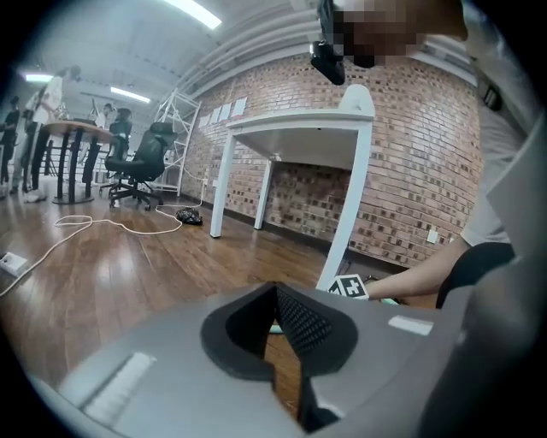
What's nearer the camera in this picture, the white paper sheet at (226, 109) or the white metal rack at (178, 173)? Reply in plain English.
Of the white paper sheet at (226, 109) and the white metal rack at (178, 173), the lower depth value goes to the white paper sheet.
